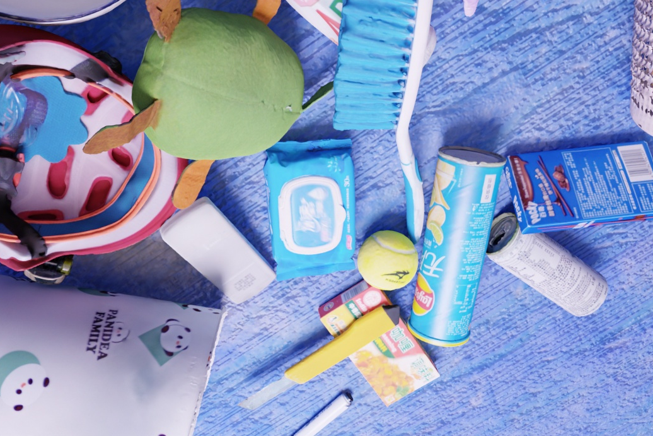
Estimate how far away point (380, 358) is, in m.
0.674
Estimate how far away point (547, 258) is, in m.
0.628
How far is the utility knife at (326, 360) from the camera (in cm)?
66.0
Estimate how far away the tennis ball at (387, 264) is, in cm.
63.0
